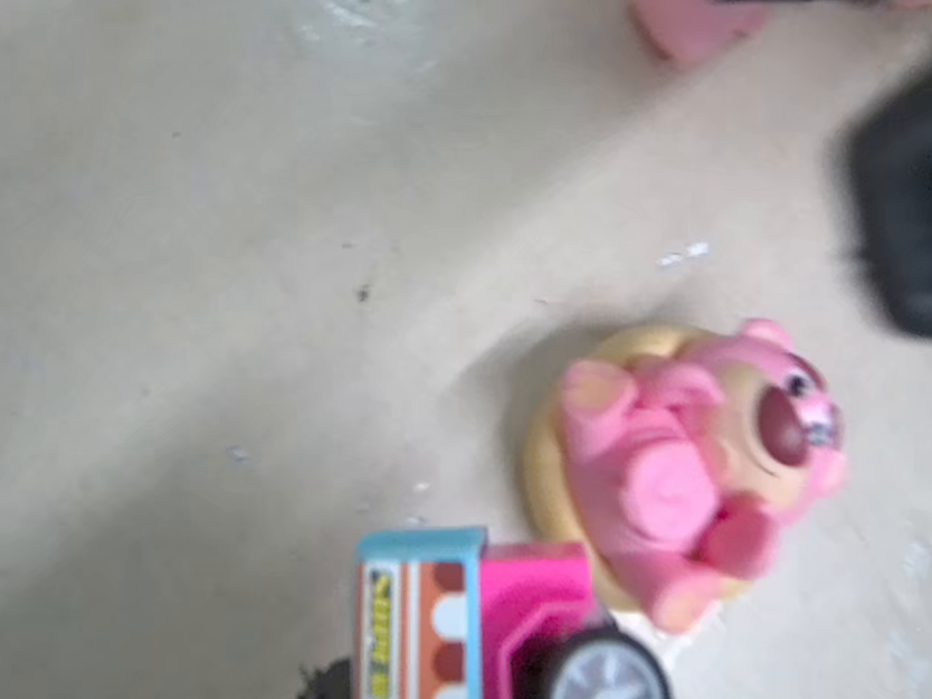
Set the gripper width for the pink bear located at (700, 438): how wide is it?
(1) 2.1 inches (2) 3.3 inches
1
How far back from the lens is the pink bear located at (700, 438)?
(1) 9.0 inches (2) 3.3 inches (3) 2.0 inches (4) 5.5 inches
4
